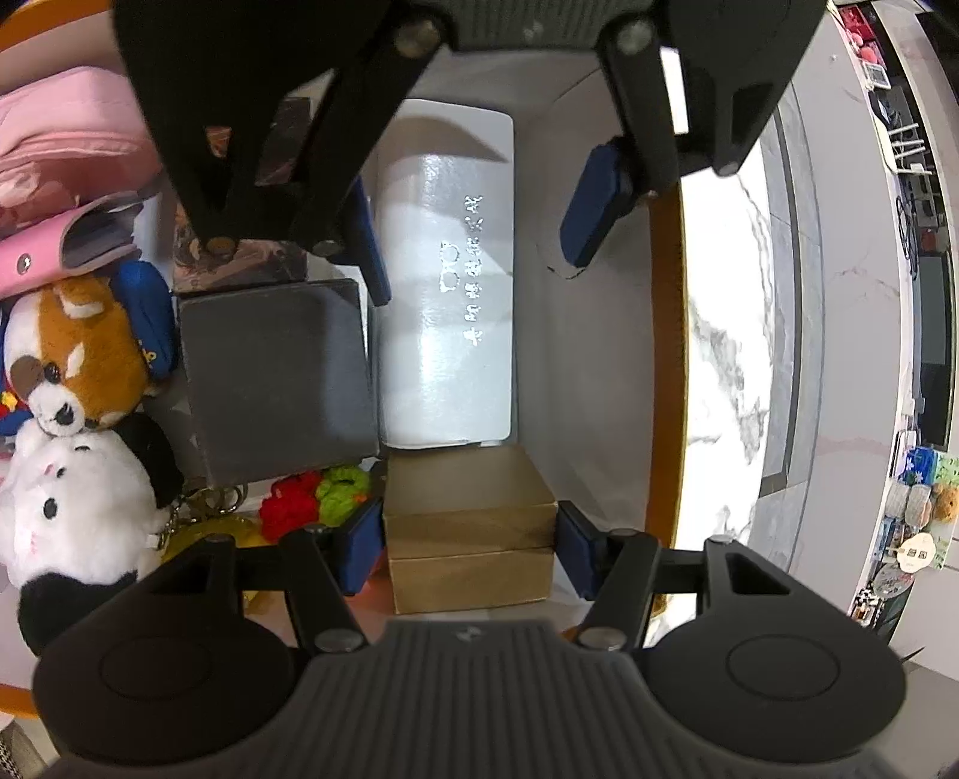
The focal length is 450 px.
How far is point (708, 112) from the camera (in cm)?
9.0
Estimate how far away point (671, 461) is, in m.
0.13
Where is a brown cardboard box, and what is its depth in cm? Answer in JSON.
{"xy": [467, 515], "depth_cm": 12.1}
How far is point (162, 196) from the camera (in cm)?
14.8
